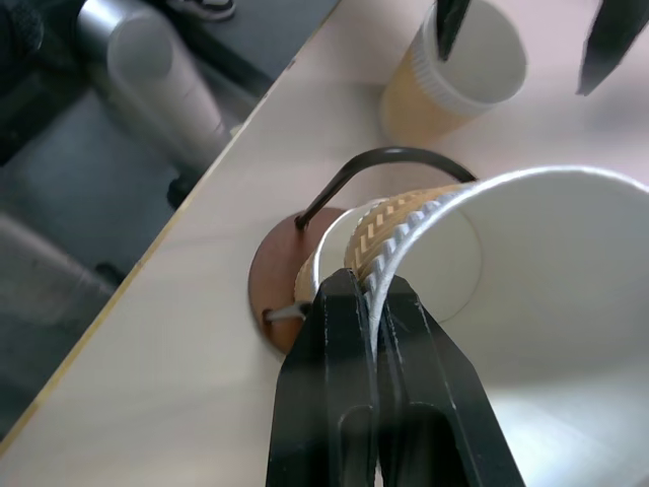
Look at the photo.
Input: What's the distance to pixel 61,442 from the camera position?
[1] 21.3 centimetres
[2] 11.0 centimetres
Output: 1
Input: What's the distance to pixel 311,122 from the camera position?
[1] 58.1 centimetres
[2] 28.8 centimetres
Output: 2
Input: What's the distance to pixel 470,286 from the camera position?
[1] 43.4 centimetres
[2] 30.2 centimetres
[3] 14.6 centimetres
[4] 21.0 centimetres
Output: 3
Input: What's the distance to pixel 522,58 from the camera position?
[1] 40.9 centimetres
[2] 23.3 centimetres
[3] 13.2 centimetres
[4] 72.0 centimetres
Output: 2
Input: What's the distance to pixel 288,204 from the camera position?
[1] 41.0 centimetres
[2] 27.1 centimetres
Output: 2
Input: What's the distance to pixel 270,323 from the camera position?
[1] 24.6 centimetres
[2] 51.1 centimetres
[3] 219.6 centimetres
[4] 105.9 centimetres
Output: 1
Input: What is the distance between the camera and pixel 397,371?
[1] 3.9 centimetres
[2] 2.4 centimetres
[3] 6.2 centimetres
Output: 3
